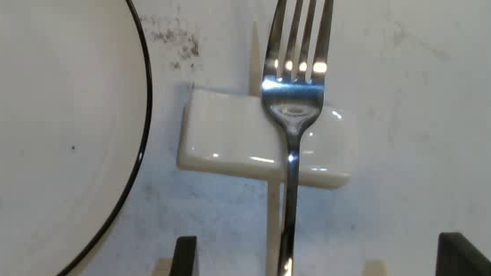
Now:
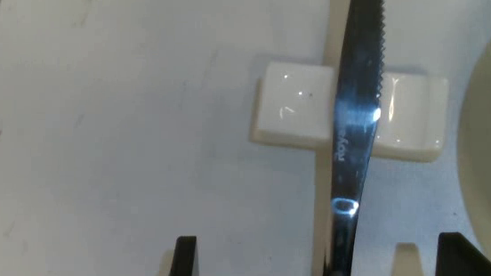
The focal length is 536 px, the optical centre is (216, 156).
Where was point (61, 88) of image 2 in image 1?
out of view
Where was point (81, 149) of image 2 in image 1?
out of view
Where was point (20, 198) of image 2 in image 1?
out of view
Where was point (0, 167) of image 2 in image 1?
out of view
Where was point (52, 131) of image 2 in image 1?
out of view
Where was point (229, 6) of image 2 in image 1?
out of view
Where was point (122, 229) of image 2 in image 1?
out of view
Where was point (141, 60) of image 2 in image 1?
out of view
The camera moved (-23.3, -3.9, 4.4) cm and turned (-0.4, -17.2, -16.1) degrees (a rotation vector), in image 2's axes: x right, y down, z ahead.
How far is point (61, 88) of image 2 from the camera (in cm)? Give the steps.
In image 1: out of view, so can't triangulate
Depth ≈ 25.5 cm
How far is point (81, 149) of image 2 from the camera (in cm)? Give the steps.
In image 1: out of view, so can't triangulate
Depth ≈ 24.6 cm
